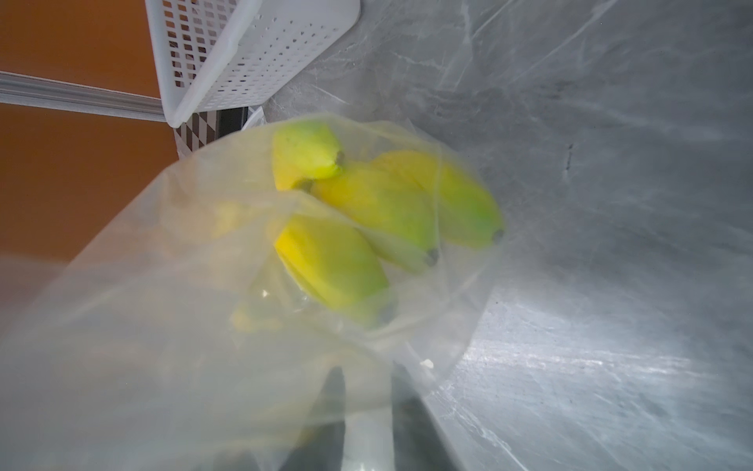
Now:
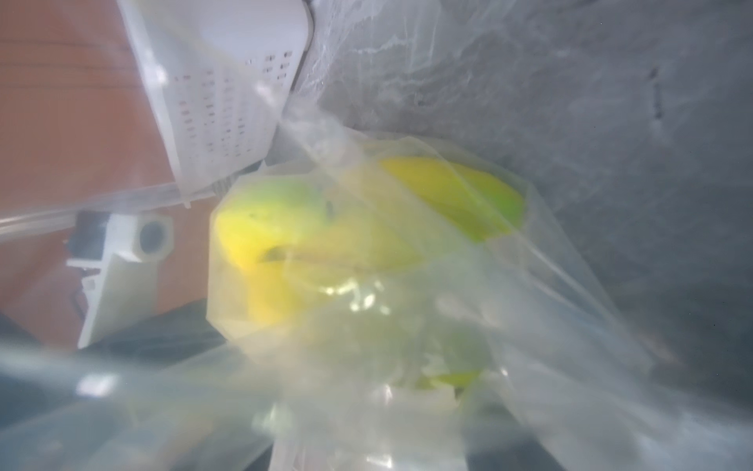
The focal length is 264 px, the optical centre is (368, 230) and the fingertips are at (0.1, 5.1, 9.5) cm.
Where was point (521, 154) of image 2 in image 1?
[496, 169]
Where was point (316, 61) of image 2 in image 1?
[353, 44]
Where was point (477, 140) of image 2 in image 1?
[471, 152]
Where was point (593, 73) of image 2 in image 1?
[545, 136]
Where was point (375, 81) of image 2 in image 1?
[406, 84]
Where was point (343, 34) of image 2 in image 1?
[388, 36]
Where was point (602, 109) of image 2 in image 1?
[544, 156]
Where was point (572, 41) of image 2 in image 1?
[540, 115]
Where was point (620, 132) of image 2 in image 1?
[549, 171]
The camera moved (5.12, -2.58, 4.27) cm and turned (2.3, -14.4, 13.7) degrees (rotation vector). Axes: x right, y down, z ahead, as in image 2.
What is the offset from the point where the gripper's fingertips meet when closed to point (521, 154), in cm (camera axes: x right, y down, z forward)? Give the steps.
In image 1: (496, 169)
Lens distortion: small
With the camera's turn undone = (496, 169) rotated by (-2.3, 14.4, -13.7) degrees = (567, 129)
Shift in x = 567 - 521 = 46 px
Pixels from centre = 567 - 368 = 199 px
Depth = (focal length * move right - pixels from centre * move ahead) / shift = (264 * 5.12 - 199 * 4.27) / 46 = (1351.68 - 849.73) / 46 = 501.95 / 46 = 10.9 cm
Right of the camera: about 6.3 cm
Down from the camera: about -2.9 cm
Offset = (right, down, depth) - fingertips = (6.3, -2.9, 10.9) - (0.1, 5.1, 9.5) = (6.2, -8.0, 1.4) cm
Is that point where the fingertips would close? no
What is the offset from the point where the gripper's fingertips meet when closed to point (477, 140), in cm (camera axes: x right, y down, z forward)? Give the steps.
In image 1: (471, 152)
Lens distortion: small
With the camera's turn undone = (471, 152) rotated by (-2.3, 14.4, -13.7) degrees = (530, 121)
Shift in x = 530 - 477 = 53 px
Pixels from centre = 530 - 368 = 162 px
Depth = (focal length * move right - pixels from centre * move ahead) / shift = (264 * 5.12 - 162 * 4.27) / 53 = (1351.68 - 691.74) / 53 = 659.94 / 53 = 12.5 cm
Right of the camera: about 5.1 cm
Down from the camera: about -3.9 cm
Offset = (right, down, depth) - fingertips = (5.1, -3.9, 12.5) - (0.1, 5.1, 9.5) = (5.0, -9.0, 3.0) cm
Is that point where the fingertips would close? no
